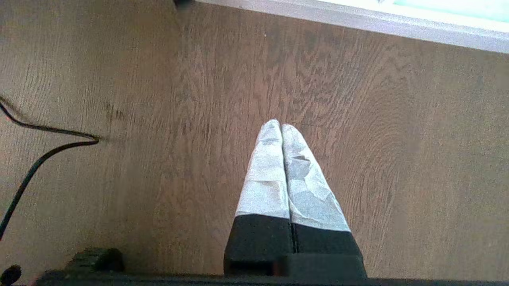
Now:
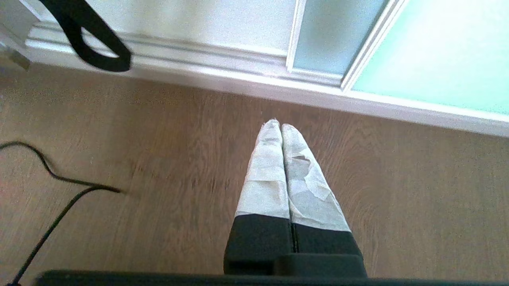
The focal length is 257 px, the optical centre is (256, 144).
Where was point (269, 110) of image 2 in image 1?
[275, 30]
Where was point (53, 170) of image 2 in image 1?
[16, 116]
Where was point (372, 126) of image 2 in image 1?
[410, 54]
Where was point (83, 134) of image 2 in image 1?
[40, 68]
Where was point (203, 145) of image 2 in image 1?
[192, 81]
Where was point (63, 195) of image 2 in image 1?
[35, 144]
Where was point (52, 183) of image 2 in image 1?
[18, 131]
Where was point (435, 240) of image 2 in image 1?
[459, 193]
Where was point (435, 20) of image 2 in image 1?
out of view
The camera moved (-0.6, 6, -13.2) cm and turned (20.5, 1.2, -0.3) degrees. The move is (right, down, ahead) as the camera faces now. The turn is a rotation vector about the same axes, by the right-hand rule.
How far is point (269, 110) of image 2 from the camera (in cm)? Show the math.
In image 1: (275, 30)
Lens distortion: small
With the camera's turn undone = (275, 30) rotated by (-20.5, -1.2, 0.3) degrees = (268, 129)
Disparity in y = 129 - 110 = 19 px
Pixels from centre = 129 - 144 = -15 px
Depth = (focal length × move down - pixels from centre × move ahead) / disparity = (257 × 6 - (-15) × (-13.2)) / 19 = (1542 - 198) / 19 = 1344 / 19 = 70.7 cm
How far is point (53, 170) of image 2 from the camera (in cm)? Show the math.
In image 1: (16, 116)
Lens distortion: small
With the camera's turn undone = (16, 116) rotated by (-20.5, -1.2, 0.3) degrees = (-1, 208)
Disparity in x = -1 - 53 = -54 px
Pixels from centre = -1 - 256 = -257 px
Depth = (focal length × move right - pixels from centre × move ahead) / disparity = (257 × (-0.6) - (-257) × (-13.2)) / (-54) = (-154.2 - 3392.4) / (-54) = -3546.6 / (-54) = 65.7 cm
